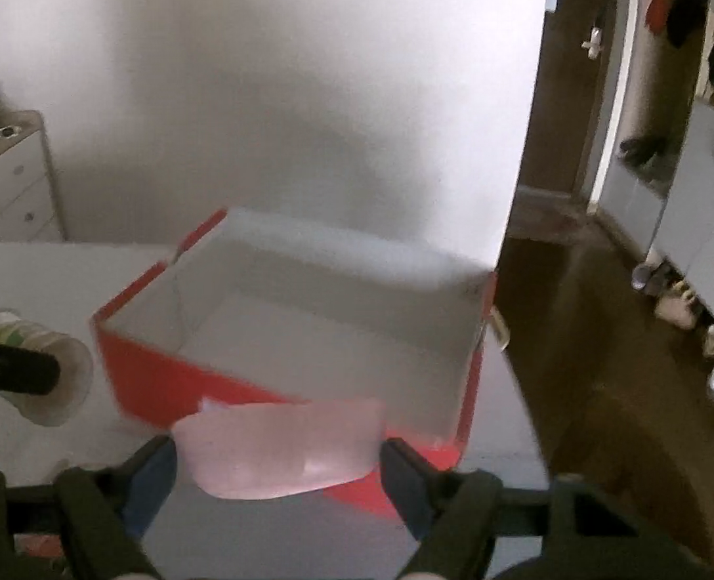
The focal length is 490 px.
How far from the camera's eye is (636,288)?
2124mm

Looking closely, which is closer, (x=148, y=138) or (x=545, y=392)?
(x=148, y=138)

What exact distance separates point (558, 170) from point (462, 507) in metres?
3.084

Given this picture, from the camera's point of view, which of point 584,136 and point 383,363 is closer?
point 383,363

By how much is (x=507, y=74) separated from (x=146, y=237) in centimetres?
105.3

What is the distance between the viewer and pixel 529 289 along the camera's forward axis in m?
2.019

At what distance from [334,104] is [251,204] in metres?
0.343

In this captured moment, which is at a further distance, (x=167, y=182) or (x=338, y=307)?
(x=167, y=182)

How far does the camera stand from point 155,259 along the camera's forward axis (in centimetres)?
57.9

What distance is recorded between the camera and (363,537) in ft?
1.034

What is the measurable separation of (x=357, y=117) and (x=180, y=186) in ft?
1.603

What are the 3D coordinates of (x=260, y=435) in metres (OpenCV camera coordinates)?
(-0.026, 0.040, 0.130)

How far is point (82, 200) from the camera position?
47.10 inches

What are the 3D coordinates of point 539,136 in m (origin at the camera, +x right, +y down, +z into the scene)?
(1.104, -0.913, 2.666)

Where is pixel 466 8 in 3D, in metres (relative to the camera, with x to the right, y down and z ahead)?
(0.271, -0.645, 0.968)

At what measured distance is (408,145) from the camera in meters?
1.163

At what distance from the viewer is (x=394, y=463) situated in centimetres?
12.4

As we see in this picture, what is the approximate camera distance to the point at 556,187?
285.8cm

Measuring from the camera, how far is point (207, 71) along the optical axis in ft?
3.391

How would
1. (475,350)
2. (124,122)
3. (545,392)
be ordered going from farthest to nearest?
(545,392) > (124,122) > (475,350)

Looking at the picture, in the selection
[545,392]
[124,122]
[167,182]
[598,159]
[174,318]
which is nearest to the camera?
[174,318]

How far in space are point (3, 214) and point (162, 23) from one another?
0.590 metres

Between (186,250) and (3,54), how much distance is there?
3.552ft
